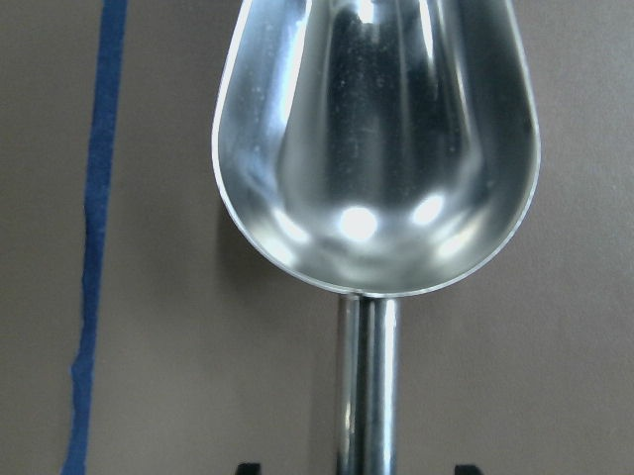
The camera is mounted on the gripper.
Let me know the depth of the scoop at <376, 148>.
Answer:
Somewhere near 159 mm.
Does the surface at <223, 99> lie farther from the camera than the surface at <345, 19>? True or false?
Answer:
false
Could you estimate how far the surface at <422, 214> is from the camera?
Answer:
Looks like 153 mm.
